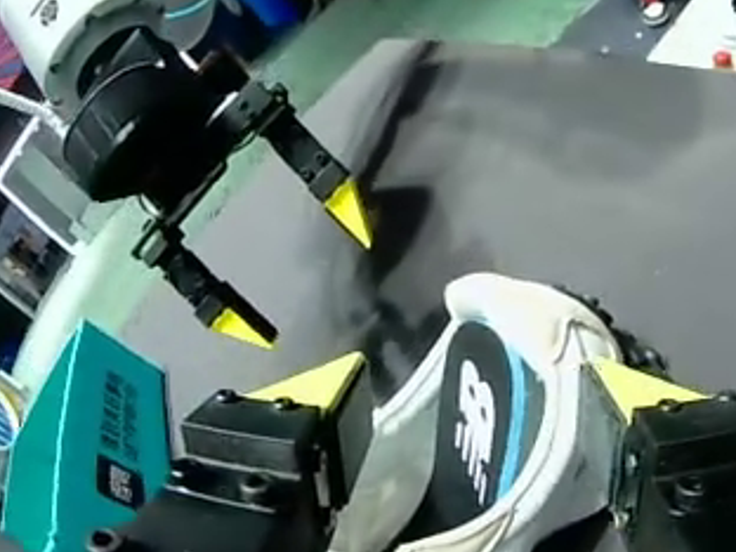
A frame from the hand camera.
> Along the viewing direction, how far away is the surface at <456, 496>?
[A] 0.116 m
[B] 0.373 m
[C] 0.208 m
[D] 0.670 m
[C]
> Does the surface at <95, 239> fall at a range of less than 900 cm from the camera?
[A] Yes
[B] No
[A]
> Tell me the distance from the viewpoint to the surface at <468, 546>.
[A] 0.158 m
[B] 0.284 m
[A]
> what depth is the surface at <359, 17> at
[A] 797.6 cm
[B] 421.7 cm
[B]
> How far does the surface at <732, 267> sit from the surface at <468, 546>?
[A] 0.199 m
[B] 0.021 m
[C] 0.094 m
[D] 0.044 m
[A]
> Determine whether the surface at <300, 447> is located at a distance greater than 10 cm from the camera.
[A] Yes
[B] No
[B]
